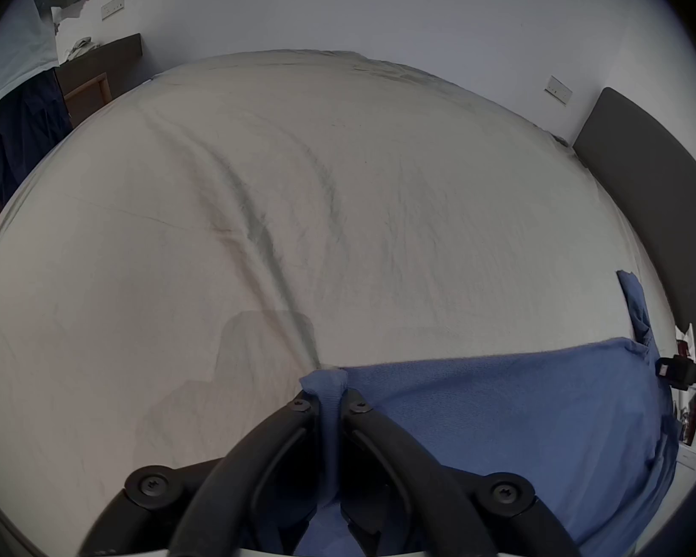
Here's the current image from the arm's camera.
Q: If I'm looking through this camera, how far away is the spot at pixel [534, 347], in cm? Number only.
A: 14.2
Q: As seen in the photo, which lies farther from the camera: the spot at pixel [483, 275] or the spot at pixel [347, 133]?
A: spot at pixel [347, 133]
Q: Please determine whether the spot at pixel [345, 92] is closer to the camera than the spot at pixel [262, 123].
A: no
